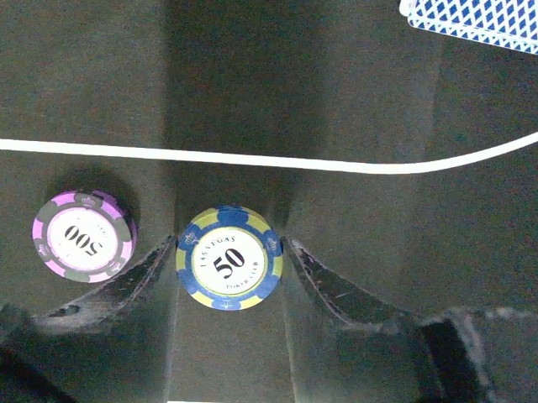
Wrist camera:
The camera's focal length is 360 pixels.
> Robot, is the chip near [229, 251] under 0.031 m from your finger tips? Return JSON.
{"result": true}
